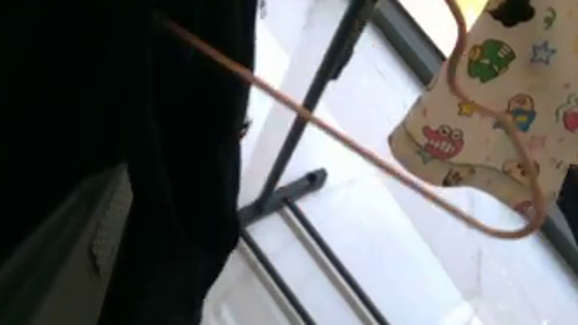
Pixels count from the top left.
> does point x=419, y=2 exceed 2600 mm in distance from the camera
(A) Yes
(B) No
(B) No
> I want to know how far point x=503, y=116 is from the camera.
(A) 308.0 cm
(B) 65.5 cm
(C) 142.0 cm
(B) 65.5 cm
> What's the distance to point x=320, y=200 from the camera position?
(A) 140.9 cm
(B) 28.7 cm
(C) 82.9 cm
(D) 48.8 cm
(A) 140.9 cm
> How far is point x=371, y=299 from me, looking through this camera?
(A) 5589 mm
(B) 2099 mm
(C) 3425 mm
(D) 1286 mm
(D) 1286 mm
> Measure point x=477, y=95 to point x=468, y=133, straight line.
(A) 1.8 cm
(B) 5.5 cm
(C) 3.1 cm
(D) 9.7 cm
(B) 5.5 cm
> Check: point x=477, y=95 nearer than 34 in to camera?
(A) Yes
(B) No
(A) Yes
